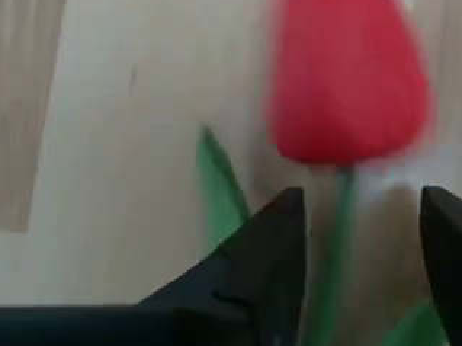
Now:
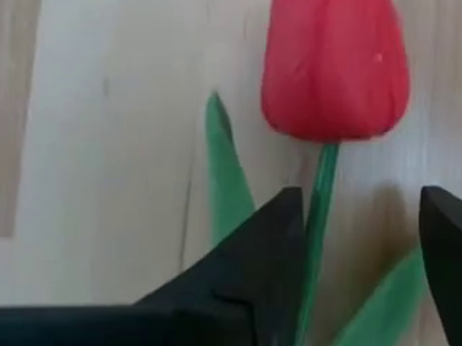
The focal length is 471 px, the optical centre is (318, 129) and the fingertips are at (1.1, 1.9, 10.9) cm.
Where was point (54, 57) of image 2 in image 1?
[80, 42]
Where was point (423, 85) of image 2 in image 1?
out of view
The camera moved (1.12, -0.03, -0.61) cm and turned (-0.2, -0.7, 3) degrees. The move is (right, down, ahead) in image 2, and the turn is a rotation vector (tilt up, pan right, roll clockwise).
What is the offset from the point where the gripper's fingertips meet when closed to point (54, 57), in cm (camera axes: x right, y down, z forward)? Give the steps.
Same point in image 1: (80, 42)
Lens distortion: small
Corrected for the turn = (80, 42) rotated by (0.2, 0.7, -3) degrees = (83, 53)
Parallax in x = 83 - 54 = 29 px
Pixels from centre = 83 - 318 = -235 px
Depth = (focal length * move right - pixels from centre * move ahead) / parallax = (471 * 1.12 - (-235) * (-0.61)) / 29 = (527.52 - 143.35) / 29 = 384.17 / 29 = 13.2 cm
Right of the camera = (x - centre x) * depth / focal length = (54 - 318) * 13.2 / 471 = -7.4 cm
Down from the camera = (y - centre y) * depth / focal length = (57 - 129) * 13.2 / 471 = -2.0 cm
From the fingertips = (right, down, depth) - fingertips = (-7.4, -2.0, 13.2) - (1.1, 1.9, 10.9) = (-8.5, -3.9, 2.3) cm
Is that point where the fingertips would close? no
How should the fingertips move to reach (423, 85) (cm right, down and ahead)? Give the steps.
Same point in image 1: out of view, so can't triangulate
Depth ~ 13.0 cm
Right of the camera = (x - centre x) * depth / focal length = (423 - 318) * 13.0 / 471 = 2.9 cm
Down from the camera = (y - centre y) * depth / focal length = (85 - 129) * 13.0 / 471 = -1.2 cm
From the fingertips = (right, down, depth) - fingertips = (2.9, -1.2, 13.0) - (1.1, 1.9, 10.9) = (1.8, -3.1, 2.1) cm
Is that point where the fingertips would close? no
